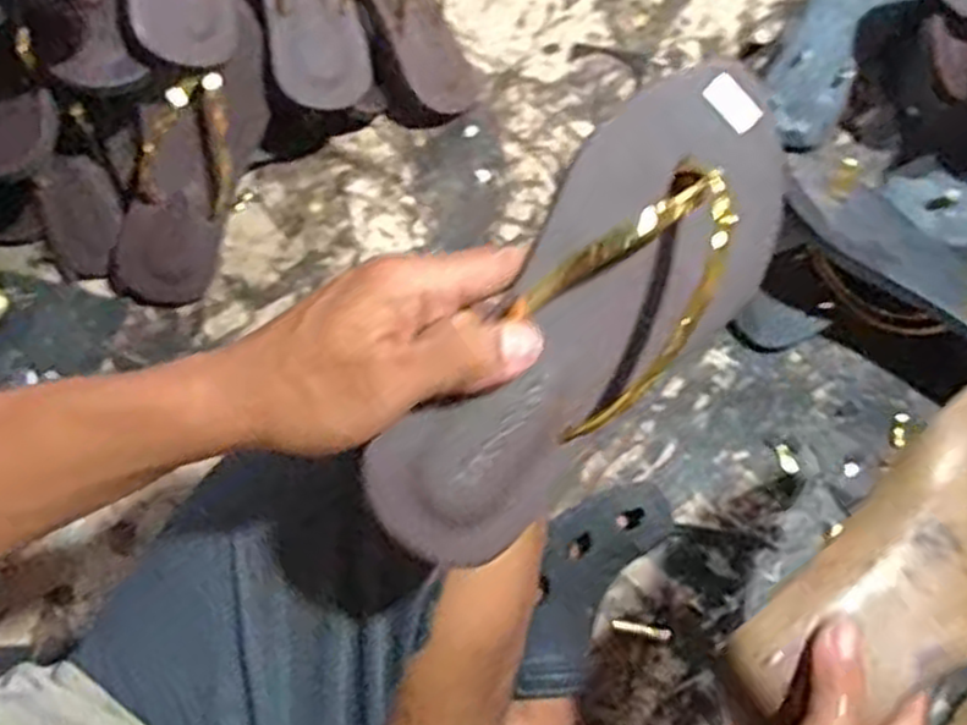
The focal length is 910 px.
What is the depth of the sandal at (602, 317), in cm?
36.4
